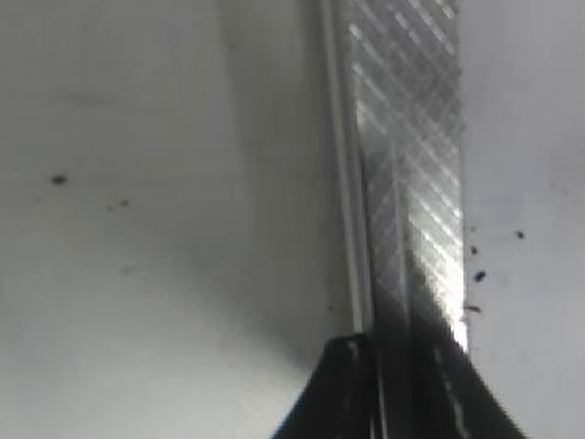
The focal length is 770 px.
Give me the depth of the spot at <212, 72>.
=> 106 millimeters
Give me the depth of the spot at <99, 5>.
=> 101 millimeters
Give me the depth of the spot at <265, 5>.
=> 103 millimeters
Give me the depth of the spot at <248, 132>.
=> 109 millimeters
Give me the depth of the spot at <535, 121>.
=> 113 millimeters
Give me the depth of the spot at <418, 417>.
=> 110 millimeters
